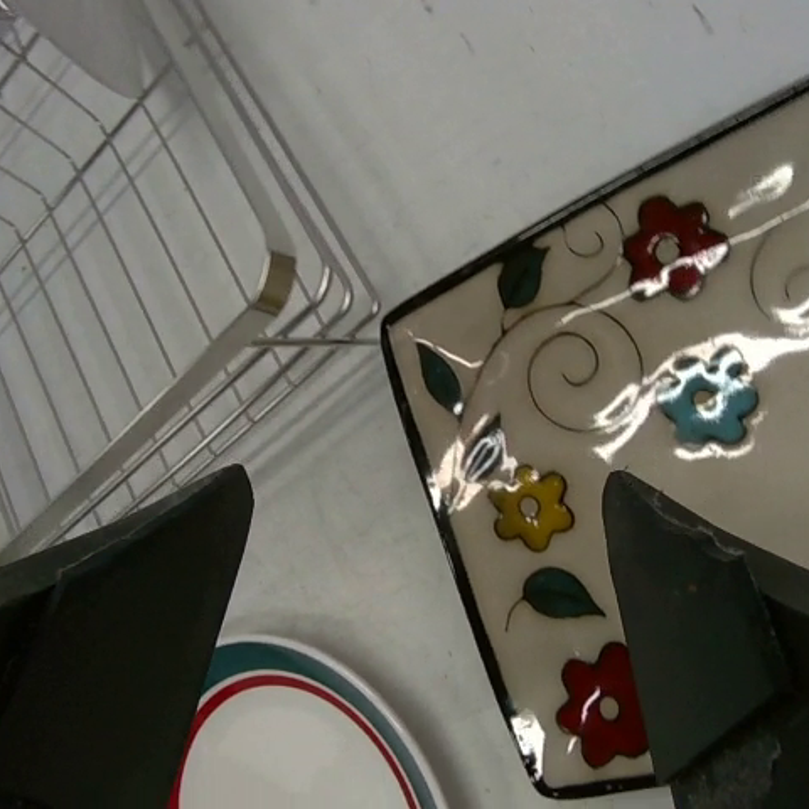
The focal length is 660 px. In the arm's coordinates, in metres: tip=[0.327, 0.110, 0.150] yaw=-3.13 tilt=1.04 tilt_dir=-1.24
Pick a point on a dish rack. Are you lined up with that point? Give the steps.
Dish rack: at (140, 277)
Spot straight below the gripper: (588, 479)
Offset right in the picture: about -0.270 m
Offset up in the picture: about 0.114 m
Picture right, in the arm's axes = (cos(yaw), sin(yaw)) = (cos(-3.13), sin(-3.13)) = (-1.000, -0.012)
Picture up, in the arm's axes = (-sin(yaw), cos(yaw)) = (0.012, -1.000)
Move = offset right * picture right + offset up * picture up = -0.270 * (-1.000, -0.012) + 0.114 * (0.012, -1.000) = (0.271, -0.111) m
Goal = tip + move = (0.327, 0.110) + (0.271, -0.111) = (0.598, -0.001) m
Length of the move = sqrt(0.271^2 + (-0.111)^2) = 0.293 m
Lined up (within 0.02 m)? 0.293 >= 0.02, so no
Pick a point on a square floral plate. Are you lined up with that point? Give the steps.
Square floral plate: at (747, 327)
Spot straight below the gripper: (588, 479)
Offset right in the picture: about 0.060 m
Offset up in the picture: about 0.055 m
Picture right, in the arm's axes = (cos(yaw), sin(yaw)) = (cos(-3.13), sin(-3.13)) = (-1.000, -0.012)
Picture up, in the arm's axes = (-sin(yaw), cos(yaw)) = (0.012, -1.000)
Move = offset right * picture right + offset up * picture up = 0.060 * (-1.000, -0.012) + 0.055 * (0.012, -1.000) = (-0.059, -0.056) m
Goal = tip + move = (0.327, 0.110) + (-0.059, -0.056) = (0.268, 0.054) m
Length of the move = sqrt((-0.059)^2 + (-0.056)^2) = 0.081 m
Lined up (within 0.02 m)? 0.081 >= 0.02, so no
